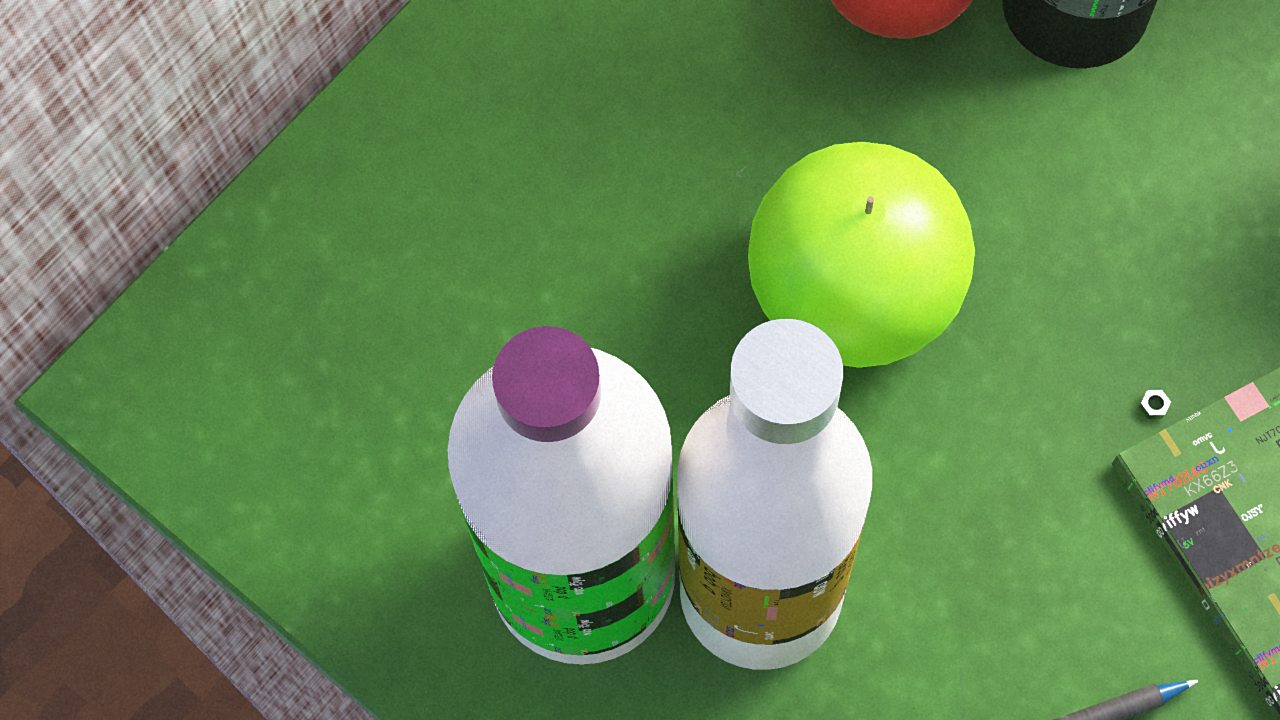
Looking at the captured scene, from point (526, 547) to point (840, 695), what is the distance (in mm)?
181

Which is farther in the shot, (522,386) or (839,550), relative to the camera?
(839,550)

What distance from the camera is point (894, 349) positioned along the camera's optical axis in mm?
770

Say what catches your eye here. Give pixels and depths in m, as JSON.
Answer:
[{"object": "bottle", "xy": [771, 501], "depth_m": 0.619}]

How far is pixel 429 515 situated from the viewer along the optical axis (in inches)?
31.44

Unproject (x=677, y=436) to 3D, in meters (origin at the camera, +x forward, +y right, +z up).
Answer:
(0.807, 0.014, -0.029)

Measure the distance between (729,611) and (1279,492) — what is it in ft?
0.728

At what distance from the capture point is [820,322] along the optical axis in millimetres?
763

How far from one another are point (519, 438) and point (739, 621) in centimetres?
13.9

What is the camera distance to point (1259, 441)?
79.0cm

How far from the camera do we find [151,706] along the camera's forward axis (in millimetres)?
1737

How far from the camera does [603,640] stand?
0.747m

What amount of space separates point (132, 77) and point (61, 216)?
0.063 meters

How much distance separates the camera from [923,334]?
0.770 m

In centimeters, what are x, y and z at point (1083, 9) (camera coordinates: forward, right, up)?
(81.6, 17.0, 13.4)

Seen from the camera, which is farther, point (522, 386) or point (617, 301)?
point (617, 301)

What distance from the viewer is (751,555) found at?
64.2 centimetres

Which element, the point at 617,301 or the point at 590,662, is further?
the point at 617,301
